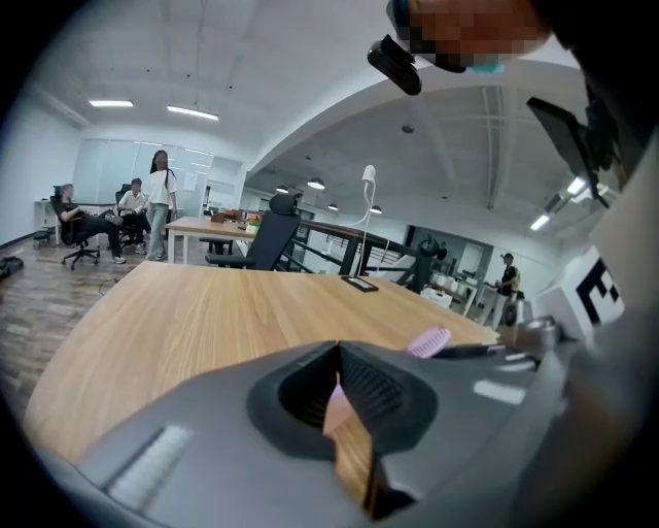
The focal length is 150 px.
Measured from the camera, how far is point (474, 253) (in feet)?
13.591

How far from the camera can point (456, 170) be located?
2841 millimetres

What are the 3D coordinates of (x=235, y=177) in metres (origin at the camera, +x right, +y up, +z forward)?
(-2.651, 2.337, 3.559)

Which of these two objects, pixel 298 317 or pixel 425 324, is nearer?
pixel 298 317

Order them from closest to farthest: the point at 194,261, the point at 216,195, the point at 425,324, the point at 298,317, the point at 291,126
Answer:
the point at 298,317 → the point at 425,324 → the point at 291,126 → the point at 194,261 → the point at 216,195

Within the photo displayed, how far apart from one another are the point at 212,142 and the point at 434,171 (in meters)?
5.733

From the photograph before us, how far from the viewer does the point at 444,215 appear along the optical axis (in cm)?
411.6

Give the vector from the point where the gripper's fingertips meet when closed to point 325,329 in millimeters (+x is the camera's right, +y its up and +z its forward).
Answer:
(-21, -94, 217)

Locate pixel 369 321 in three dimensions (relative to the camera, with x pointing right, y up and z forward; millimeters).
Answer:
(103, -161, 406)

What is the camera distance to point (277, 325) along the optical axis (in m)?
0.296

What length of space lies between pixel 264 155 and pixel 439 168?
4048 millimetres

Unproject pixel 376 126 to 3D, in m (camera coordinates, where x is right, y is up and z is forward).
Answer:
(0.876, 2.691, 2.416)

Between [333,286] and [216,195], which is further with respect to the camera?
[216,195]

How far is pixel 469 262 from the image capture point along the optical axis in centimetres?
425.2

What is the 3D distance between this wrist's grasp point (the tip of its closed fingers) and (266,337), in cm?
20.7

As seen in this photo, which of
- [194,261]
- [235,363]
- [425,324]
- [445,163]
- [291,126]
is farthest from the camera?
[445,163]

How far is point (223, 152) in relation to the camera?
119.40 inches

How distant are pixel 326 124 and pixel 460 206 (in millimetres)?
4725

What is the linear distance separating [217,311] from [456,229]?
564.0 cm

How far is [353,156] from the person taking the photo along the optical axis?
3.729m

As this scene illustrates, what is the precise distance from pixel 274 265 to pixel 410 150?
12.503 feet

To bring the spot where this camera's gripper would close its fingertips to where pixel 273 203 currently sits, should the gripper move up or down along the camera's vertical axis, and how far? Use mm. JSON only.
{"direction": "up", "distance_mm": 501}

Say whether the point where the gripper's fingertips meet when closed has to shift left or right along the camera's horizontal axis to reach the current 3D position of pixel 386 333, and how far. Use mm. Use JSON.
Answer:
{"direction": "right", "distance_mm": 130}

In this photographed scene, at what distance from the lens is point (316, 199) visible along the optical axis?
5.723 m

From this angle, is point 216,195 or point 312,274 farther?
point 216,195

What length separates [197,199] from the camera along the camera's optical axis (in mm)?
3034

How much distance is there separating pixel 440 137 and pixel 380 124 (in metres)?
1.179
